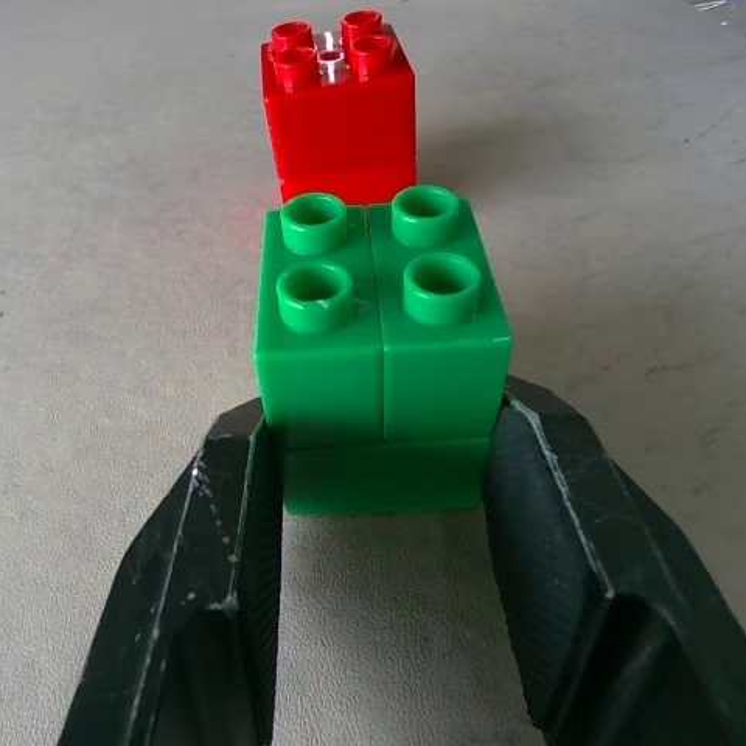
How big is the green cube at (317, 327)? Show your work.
Physical size ≈ 3.8 cm
Endpoints: (317, 195), (317, 445)
Apparent size = 445 − 195 = 250 px
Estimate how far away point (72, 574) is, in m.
0.097
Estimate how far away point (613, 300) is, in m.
0.123
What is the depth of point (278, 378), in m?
0.081
